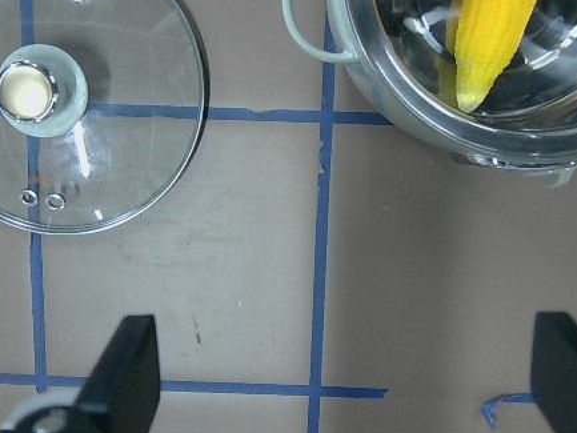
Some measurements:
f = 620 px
**At what distance from the camera does the point at column 84, row 428 appear?**
4.0 in.

**Checking: how far is the point at column 420, row 0 from my camera right now?**
17.4 in.

**The point at column 460, row 92 nearer to the lens than the point at column 159, row 212? Yes or no?**
Yes.

**How far from the camera would you say the point at column 236, row 116 is?**
19.6 in.

**What's the range from the camera to the point at column 16, row 328?**
21.3 in.

**Please report the distance between the lens and the point at column 7, row 100.**
17.0 in.

